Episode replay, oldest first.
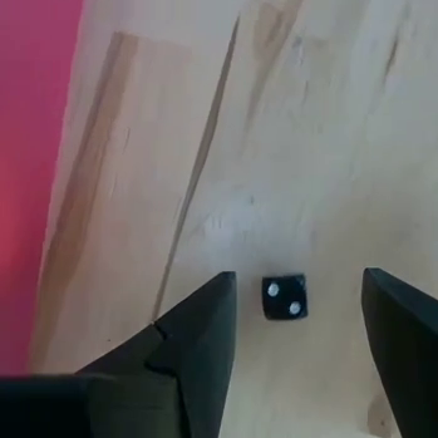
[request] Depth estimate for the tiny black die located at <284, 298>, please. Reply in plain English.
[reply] The camera is separated from the tiny black die located at <284, 298> by 12.4 cm.
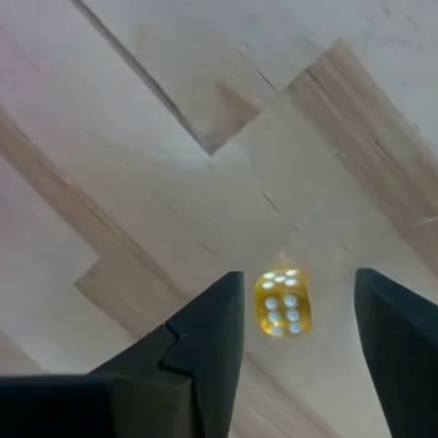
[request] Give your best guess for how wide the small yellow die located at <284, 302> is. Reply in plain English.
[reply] The width across the small yellow die located at <284, 302> works out to 1.5 cm.
